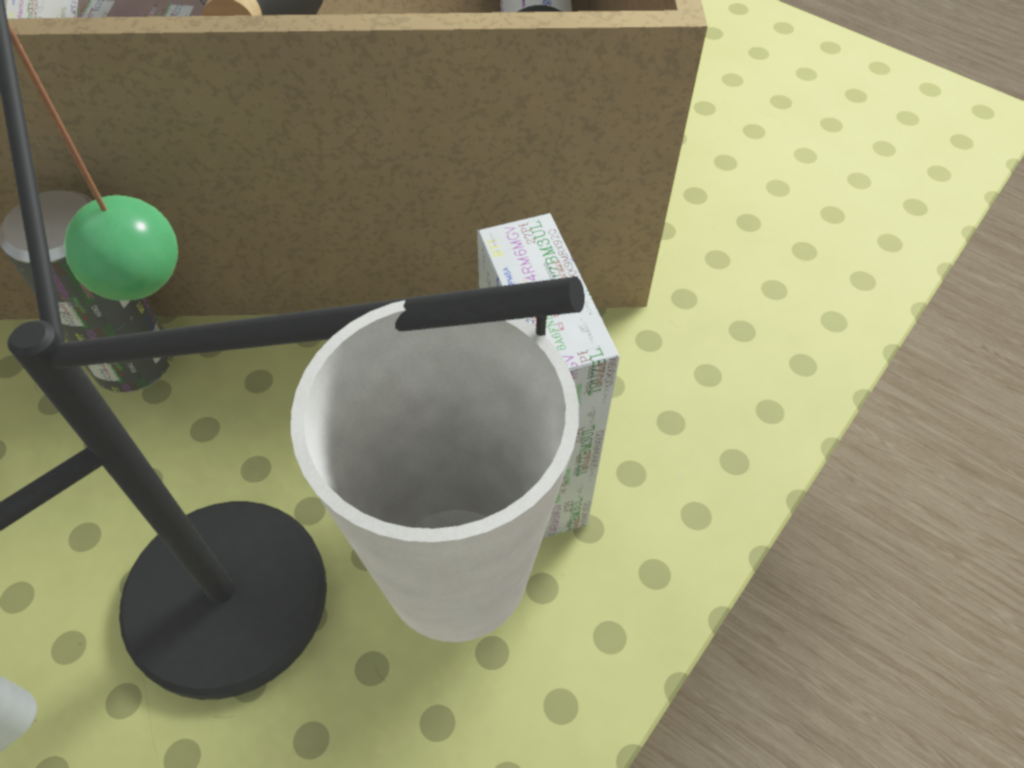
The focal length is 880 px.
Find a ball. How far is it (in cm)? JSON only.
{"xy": [121, 248], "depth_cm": 41.7}
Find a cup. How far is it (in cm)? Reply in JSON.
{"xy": [439, 460], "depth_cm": 27.3}
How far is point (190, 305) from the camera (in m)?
0.596
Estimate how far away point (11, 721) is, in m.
0.384
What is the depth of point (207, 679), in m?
0.457
